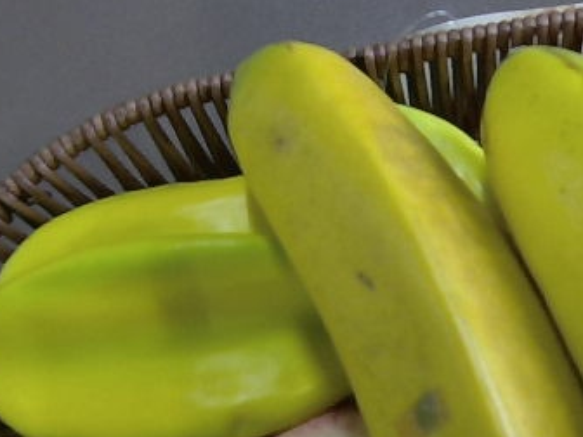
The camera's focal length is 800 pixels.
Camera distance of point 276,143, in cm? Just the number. 16
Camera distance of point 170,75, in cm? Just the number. 26
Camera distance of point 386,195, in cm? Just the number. 13
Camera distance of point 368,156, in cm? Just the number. 14
